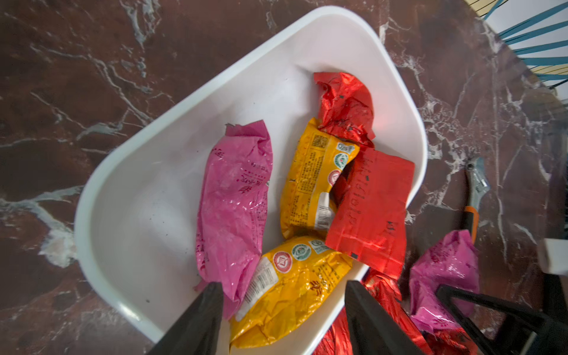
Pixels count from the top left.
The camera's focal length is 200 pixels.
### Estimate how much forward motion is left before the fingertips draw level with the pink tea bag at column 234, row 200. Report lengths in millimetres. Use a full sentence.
The fingertips would draw level with the pink tea bag at column 234, row 200 after a forward move of 51 millimetres.

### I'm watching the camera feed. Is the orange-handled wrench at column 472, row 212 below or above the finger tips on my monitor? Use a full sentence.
The orange-handled wrench at column 472, row 212 appears above the finger tips in the image.

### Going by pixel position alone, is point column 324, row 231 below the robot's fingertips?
No.

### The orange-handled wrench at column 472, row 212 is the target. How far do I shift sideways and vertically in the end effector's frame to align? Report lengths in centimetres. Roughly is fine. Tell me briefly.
It's 30 centimetres right and 10 centimetres down.

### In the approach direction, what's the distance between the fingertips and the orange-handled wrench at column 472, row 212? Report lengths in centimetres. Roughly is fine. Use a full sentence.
In the pointing direction, the distance still to close between the jaws and the orange-handled wrench at column 472, row 212 is 19 centimetres.

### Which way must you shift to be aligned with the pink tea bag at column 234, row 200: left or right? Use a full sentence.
In the photo, the pink tea bag at column 234, row 200 is found to the left of the gripper.

